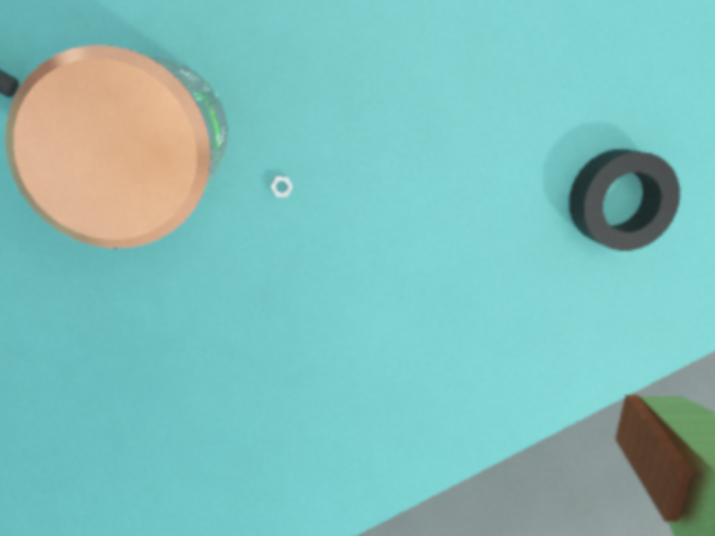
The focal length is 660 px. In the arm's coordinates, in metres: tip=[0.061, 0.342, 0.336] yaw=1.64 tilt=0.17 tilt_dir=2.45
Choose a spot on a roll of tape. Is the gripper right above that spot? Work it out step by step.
Roll of tape: pixel (648, 209)
Going straight down, the gripper lands at: (267, 178)
Gap right in the picture ≈ 0.205 m
Gap up in the picture ≈ -0.017 m
Picture right, in the arm's axes = (cos(yaw), sin(yaw)) = (cos(1.64), sin(1.64)) = (-0.069, 0.998)
Picture up, in the arm's axes = (-sin(yaw), cos(yaw)) = (-0.998, -0.069)
Move = gap right × picture right + gap up × picture up = 0.205 × (-0.069, 0.998) + (-0.017) × (-0.998, -0.069) = (0.003, 0.206) m
Target = tip + move = (0.061, 0.342) + (0.003, 0.206) = (0.064, 0.548) m
Length of the move = √(0.003² + 0.206²) = 0.206 m
Lined up (within 0.02 m)? 0.206 ≥ 0.02, so no
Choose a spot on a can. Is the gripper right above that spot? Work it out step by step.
Can: pixel (114, 144)
Going straight down, the gripper lands at: (267, 178)
Gap right in the picture ≈ -0.049 m
Gap up in the picture ≈ 0.027 m
Picture right, in the arm's axes = (cos(yaw), sin(yaw)) = (cos(1.64), sin(1.64)) = (-0.069, 0.998)
Picture up, in the arm's axes = (-sin(yaw), cos(yaw)) = (-0.998, -0.069)
Move = gap right × picture right + gap up × picture up = -0.049 × (-0.069, 0.998) + 0.027 × (-0.998, -0.069) = (-0.024, -0.051) m
Target = tip + move = (0.061, 0.342) + (-0.024, -0.051) = (0.037, 0.291) m
Length of the move = √((-0.024)² + (-0.051)²) = 0.056 m
Lined up (within 0.02 m)? 0.056 ≥ 0.02, so no
